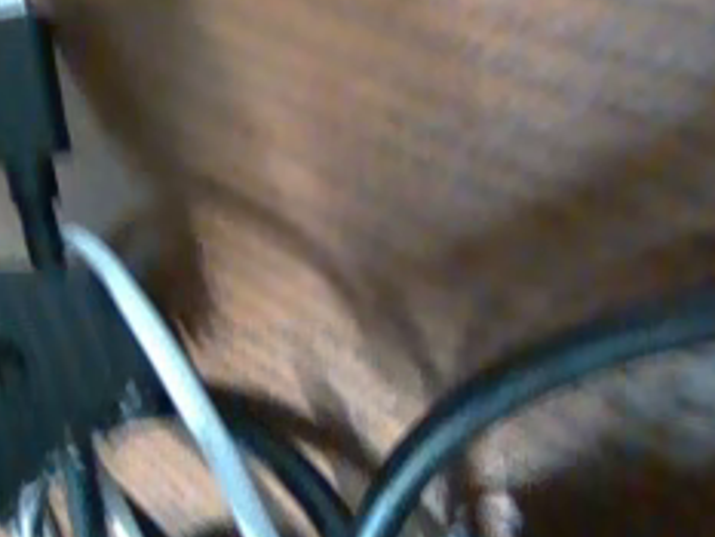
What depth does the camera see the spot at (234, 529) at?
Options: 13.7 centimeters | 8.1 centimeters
13.7 centimeters
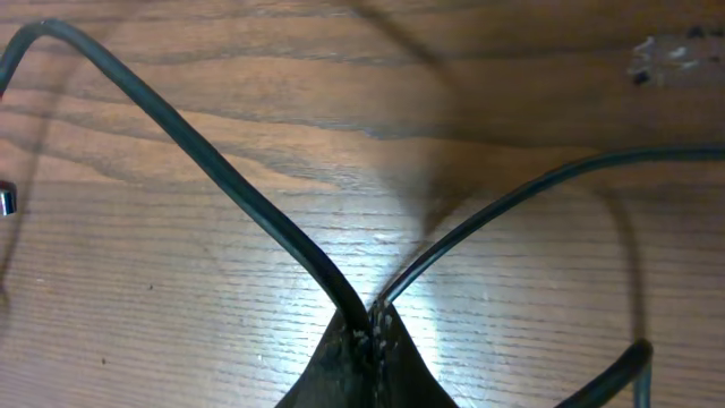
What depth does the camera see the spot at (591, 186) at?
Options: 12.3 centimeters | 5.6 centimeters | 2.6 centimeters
12.3 centimeters
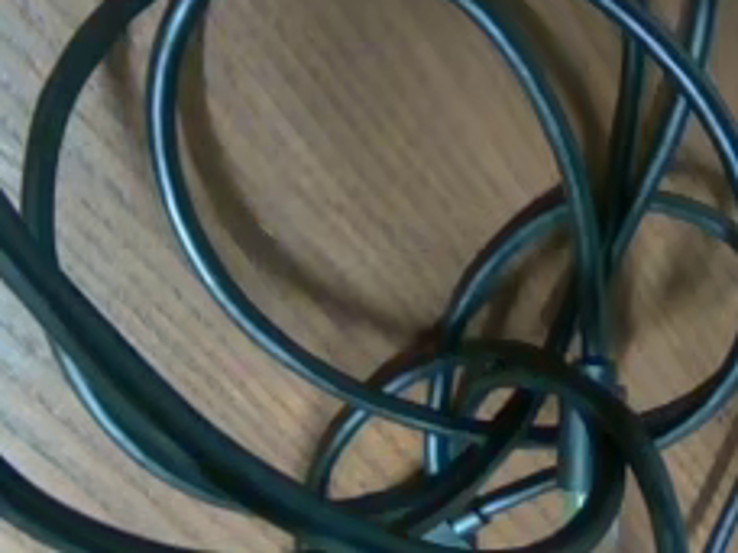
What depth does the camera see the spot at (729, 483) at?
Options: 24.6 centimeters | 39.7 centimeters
24.6 centimeters
